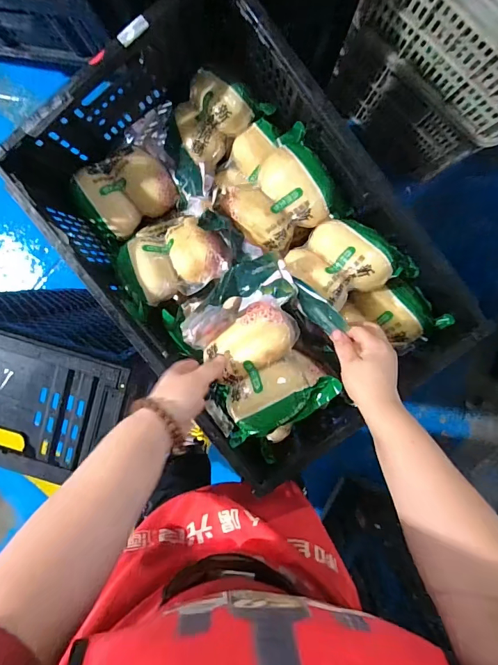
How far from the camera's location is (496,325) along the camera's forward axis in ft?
3.954

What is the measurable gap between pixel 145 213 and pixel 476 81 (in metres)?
0.635

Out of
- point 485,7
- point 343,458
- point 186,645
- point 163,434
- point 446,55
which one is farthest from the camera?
point 343,458

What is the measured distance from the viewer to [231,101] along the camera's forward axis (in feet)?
2.000

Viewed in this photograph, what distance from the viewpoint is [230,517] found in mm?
637

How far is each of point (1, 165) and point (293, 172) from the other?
0.397 meters

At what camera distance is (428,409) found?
136.7 cm

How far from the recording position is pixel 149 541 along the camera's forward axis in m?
0.620

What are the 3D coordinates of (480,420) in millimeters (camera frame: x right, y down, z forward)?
(701, 266, 1244)

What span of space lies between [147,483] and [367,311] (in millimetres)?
418

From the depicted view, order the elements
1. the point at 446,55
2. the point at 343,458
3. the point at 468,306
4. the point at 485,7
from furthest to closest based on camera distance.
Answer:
the point at 468,306 > the point at 343,458 > the point at 446,55 > the point at 485,7

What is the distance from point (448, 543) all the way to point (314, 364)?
0.300m

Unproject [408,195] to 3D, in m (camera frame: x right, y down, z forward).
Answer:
(0.469, -0.403, 1.186)

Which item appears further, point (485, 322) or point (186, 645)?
point (485, 322)

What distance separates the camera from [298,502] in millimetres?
720

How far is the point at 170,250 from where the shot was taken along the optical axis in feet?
1.970

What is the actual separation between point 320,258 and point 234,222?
14.2 cm

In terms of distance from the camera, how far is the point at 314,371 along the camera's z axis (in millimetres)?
615

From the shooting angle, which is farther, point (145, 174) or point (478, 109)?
point (478, 109)

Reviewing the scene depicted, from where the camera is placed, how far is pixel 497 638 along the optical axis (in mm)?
308

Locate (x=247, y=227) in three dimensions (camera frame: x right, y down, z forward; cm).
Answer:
(-0.3, -15.9, 60.0)

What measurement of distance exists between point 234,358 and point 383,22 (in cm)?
72.0
